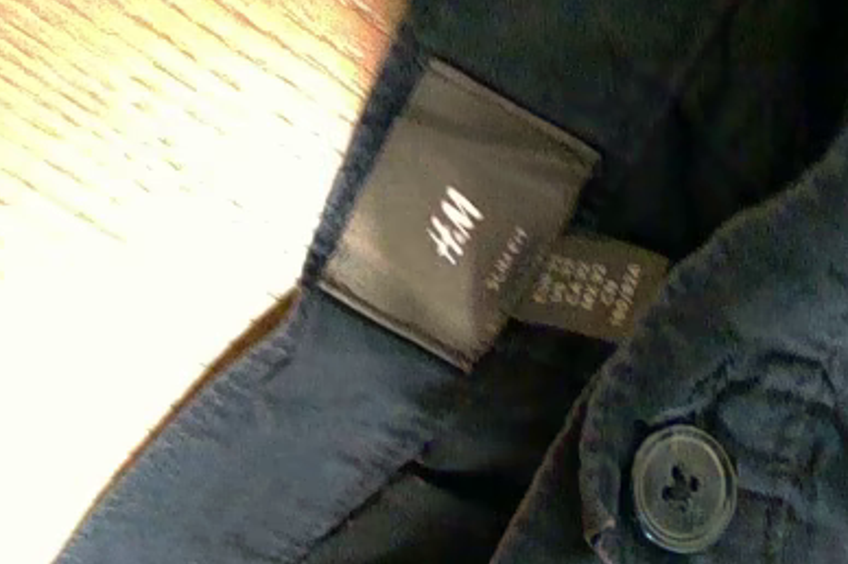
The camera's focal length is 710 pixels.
What does the button @ 685,471 measure across in centimeters? Tell me briefly. Answer: roughly 1.9 centimeters
